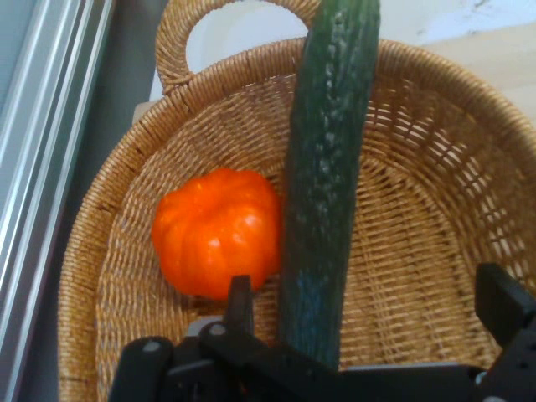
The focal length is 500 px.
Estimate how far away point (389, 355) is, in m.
0.283
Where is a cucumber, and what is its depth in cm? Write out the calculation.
Position in the image: (336, 73)
Opposite edges: (285, 175), (356, 184)
Apparent span = sqrt((356 - 285)^2 + (184 - 175)^2) = 72 px
Real span: about 3.6 cm
Distance from the camera = focal length * real span / apparent span = 500 * 3.6 / 72 = 25.0 cm
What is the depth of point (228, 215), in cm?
27.1
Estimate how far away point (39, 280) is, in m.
0.501
